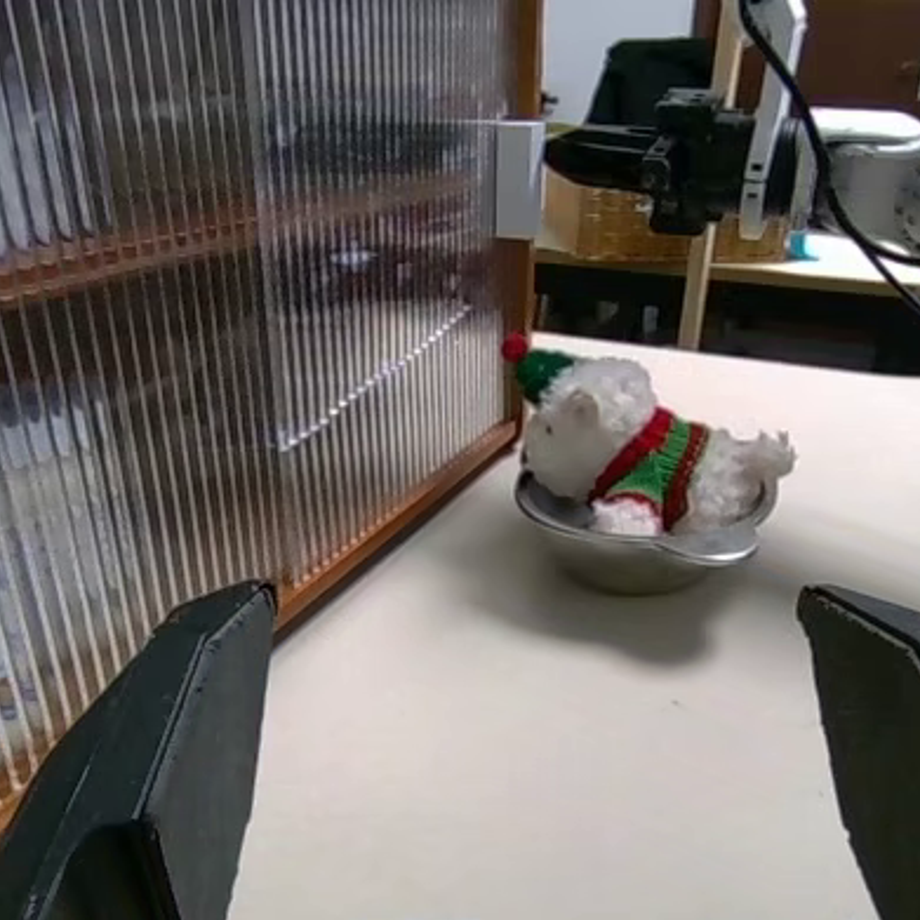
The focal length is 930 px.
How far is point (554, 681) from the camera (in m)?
0.36
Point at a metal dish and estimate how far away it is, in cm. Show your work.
Location: (629, 565)
Edge pixels: (542, 532), (756, 542)
Apparent span = sqrt((756 - 542)**2 + (542 - 532)**2) = 214 px
Physical span ~ 9.1 cm
Distance = focal length * physical span / apparent span = 930 * 9.1 / 214 = 39.5 cm
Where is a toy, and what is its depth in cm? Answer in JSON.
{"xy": [655, 471], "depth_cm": 42.8}
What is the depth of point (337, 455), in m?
0.41
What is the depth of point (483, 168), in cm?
47.9
